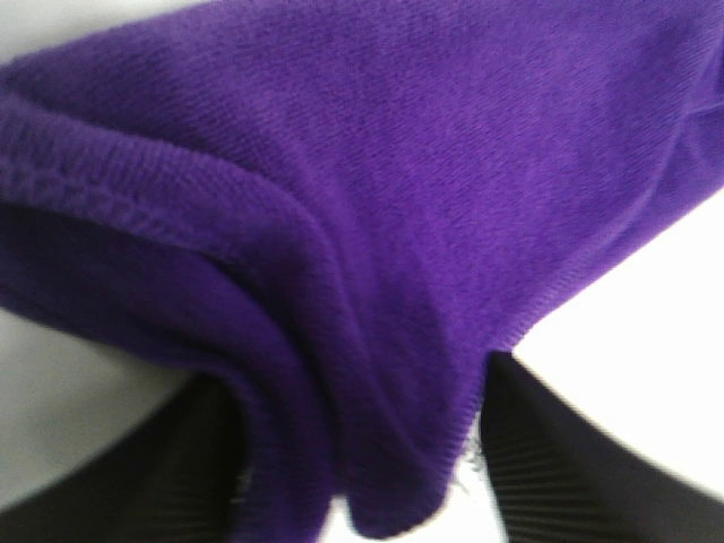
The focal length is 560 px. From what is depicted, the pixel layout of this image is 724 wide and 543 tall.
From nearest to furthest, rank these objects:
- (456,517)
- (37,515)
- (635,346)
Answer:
(37,515) → (456,517) → (635,346)

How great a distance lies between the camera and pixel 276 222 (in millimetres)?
99

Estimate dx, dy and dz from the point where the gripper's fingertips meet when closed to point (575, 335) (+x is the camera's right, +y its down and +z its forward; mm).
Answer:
(76, -1, 77)

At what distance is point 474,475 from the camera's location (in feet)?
0.551

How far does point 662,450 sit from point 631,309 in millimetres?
71

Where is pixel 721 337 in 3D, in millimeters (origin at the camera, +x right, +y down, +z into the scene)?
(169, 43, 264)

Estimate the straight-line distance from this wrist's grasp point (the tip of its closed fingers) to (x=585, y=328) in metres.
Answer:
0.114

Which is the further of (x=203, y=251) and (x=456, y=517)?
(x=456, y=517)

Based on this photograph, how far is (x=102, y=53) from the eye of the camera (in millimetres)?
91

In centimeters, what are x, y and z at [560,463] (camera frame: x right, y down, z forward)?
(3.1, 3.3, 8.6)

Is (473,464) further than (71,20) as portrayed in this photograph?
Yes

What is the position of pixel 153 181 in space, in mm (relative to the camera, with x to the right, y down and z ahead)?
(-33, -10, 89)

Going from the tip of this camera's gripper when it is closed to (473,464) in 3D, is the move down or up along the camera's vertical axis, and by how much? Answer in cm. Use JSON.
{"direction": "down", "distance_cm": 3.3}

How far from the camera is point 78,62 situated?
90 millimetres

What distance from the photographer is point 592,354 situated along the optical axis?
0.671 ft

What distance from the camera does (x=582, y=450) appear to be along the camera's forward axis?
0.263 ft

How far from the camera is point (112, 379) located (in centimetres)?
11.2

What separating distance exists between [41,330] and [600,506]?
0.323 feet

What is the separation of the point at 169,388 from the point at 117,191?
49 millimetres

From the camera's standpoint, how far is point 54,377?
0.108 meters

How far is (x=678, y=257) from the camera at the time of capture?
23.5 cm

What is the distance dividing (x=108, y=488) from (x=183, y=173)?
1.85 inches

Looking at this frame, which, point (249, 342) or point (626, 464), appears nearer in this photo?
point (626, 464)

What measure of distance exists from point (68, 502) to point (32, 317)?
4.4 cm

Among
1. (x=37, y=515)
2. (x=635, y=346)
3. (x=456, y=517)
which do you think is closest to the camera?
(x=37, y=515)

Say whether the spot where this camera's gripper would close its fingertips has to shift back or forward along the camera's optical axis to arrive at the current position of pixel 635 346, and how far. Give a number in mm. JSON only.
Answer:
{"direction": "forward", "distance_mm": 100}
